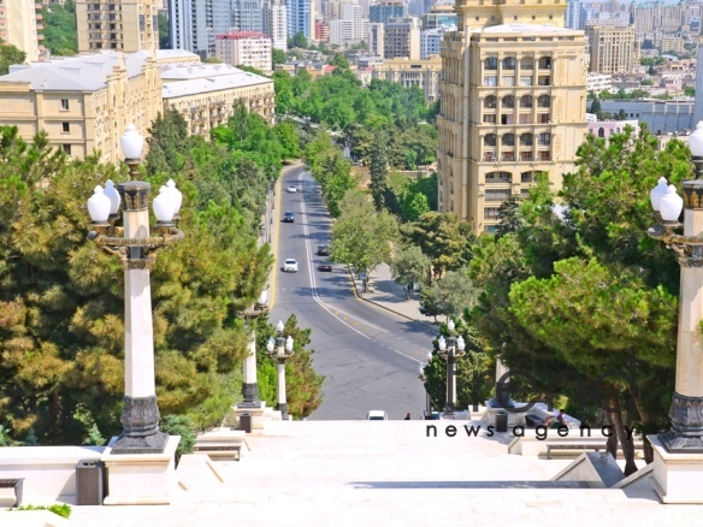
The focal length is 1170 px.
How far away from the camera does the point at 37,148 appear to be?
24.9m

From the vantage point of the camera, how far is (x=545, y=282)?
54.6ft

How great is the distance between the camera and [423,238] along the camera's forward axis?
69640 millimetres

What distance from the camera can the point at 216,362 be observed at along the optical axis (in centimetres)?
2211

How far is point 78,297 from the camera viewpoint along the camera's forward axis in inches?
852

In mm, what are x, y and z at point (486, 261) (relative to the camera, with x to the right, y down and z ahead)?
(2397, -32, 20706)

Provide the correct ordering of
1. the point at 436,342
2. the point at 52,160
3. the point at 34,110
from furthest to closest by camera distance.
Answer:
the point at 34,110 > the point at 436,342 > the point at 52,160

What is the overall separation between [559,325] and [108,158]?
190 ft

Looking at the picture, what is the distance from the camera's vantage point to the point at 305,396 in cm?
3818

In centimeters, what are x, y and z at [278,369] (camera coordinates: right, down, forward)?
(-205, 299, 3293)

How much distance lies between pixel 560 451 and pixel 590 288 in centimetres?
660

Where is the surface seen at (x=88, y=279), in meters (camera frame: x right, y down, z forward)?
(-4.66, 0.29, 20.81)

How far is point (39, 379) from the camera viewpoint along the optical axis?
69.1 feet

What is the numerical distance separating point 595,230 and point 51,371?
9951 millimetres

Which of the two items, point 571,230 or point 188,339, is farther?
point 188,339

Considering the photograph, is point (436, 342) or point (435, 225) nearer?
point (436, 342)

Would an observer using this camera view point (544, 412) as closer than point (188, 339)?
No

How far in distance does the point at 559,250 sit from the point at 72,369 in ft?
29.0

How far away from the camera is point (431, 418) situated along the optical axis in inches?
1377

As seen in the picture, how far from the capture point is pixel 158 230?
1529 cm

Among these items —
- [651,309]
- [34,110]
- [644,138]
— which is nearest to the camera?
[651,309]

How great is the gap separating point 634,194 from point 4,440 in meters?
11.1

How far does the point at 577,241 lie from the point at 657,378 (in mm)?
2395
